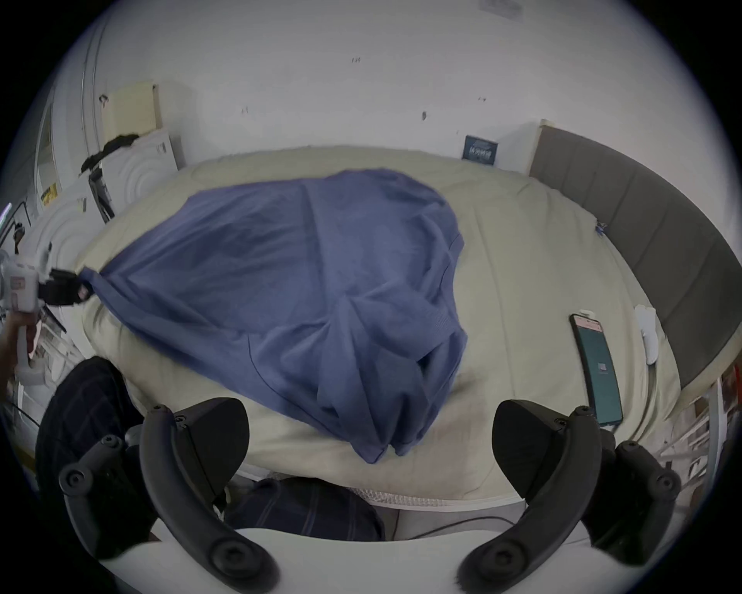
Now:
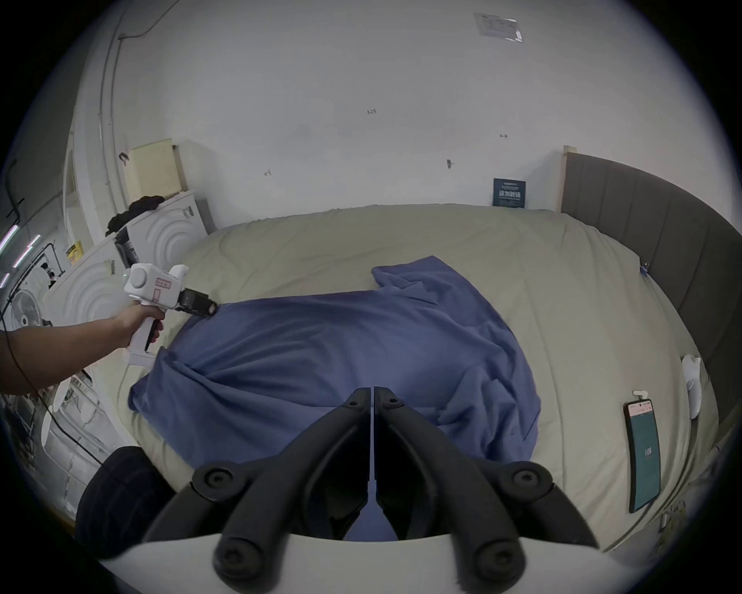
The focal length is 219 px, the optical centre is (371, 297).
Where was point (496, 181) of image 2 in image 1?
[468, 138]
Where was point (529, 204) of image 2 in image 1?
[498, 164]
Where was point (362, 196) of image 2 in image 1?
[335, 136]
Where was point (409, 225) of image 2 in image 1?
[375, 159]
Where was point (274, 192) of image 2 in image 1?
[249, 128]
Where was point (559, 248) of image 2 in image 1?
[514, 194]
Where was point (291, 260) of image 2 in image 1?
[259, 178]
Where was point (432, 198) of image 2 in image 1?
[403, 145]
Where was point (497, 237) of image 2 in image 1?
[455, 175]
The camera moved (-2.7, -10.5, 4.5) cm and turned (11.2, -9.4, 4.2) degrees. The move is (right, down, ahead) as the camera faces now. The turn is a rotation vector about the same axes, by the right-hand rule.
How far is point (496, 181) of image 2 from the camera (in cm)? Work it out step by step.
Same point in image 1: (468, 138)
Lens distortion: too large to triangulate
Estimated depth ≈ 84.7 cm
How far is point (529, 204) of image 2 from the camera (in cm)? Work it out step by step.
Same point in image 1: (498, 164)
Lens distortion: too large to triangulate
Estimated depth ≈ 85.8 cm
